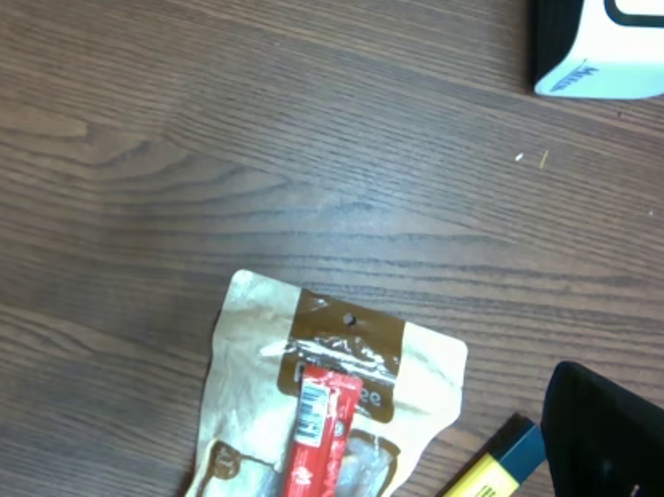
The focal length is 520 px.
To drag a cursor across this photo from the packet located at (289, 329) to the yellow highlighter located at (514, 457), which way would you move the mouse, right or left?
right
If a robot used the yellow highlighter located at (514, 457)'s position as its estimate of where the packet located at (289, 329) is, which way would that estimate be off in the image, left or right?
right
